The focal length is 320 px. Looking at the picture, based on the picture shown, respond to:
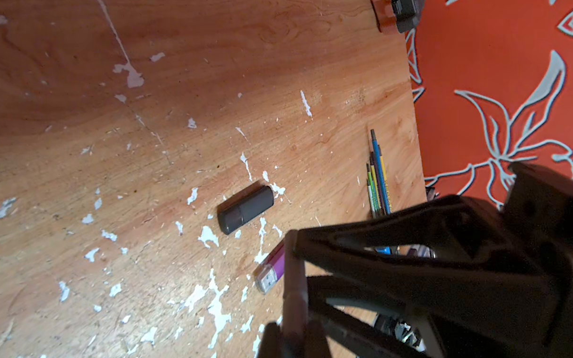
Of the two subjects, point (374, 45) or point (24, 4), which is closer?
point (24, 4)

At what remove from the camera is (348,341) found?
133 mm

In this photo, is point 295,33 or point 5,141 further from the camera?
point 295,33

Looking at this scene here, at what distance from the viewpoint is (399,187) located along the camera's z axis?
0.537m

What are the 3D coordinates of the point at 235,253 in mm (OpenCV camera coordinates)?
(-37, 51, 244)

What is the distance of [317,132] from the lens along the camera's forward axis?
334mm

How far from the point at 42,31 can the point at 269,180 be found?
0.571 feet

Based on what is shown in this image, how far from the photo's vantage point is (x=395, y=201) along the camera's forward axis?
0.525 meters

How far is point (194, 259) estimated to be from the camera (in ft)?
0.703

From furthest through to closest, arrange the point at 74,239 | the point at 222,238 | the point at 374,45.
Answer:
the point at 374,45
the point at 222,238
the point at 74,239

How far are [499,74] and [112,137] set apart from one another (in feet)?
2.233

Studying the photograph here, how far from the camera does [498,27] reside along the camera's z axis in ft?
1.855

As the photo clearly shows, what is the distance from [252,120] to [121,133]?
0.104m

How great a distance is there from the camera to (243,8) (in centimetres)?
24.8

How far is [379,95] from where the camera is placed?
475mm

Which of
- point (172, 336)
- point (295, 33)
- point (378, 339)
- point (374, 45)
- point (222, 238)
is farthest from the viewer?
point (374, 45)

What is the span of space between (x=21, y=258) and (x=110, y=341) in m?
0.060

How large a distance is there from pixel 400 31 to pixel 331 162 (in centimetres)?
25.1

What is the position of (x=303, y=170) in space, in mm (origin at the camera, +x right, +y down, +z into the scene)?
(17, -9, 314)

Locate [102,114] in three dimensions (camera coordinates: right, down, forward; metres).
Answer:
(-0.096, -0.032, 0.168)

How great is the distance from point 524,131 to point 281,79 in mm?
569

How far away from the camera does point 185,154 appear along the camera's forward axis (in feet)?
0.683

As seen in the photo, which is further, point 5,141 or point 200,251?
point 200,251
